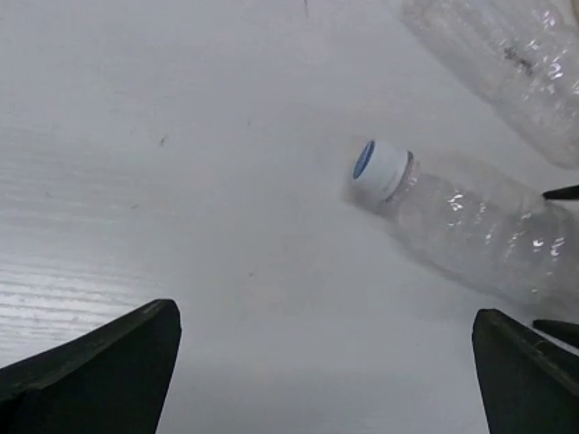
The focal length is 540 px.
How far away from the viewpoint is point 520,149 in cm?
38.6

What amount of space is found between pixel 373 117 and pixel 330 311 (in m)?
0.130

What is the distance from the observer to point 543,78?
36.7cm

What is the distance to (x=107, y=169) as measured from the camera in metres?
0.291

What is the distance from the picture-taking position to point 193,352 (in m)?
0.280

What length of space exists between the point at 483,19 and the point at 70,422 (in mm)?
364

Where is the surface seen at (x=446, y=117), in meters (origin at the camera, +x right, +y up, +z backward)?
(0.109, 0.069, -0.371)

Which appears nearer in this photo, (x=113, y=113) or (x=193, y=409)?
(x=193, y=409)

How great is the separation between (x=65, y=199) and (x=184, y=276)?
6.9 centimetres

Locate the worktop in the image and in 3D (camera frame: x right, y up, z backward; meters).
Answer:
[112, 129], at (-0.092, 0.045, -0.297)

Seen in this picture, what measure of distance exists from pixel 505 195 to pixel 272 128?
17.1 cm

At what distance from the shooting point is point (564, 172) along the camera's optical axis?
39.5 cm

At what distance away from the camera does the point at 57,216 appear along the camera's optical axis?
0.278m

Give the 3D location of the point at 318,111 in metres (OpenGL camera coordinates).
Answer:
(0.019, 0.065, -0.340)

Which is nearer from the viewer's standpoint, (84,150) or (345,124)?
(84,150)

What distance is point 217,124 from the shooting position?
31.7 cm

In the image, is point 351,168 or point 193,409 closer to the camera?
point 193,409

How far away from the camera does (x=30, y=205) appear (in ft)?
0.904
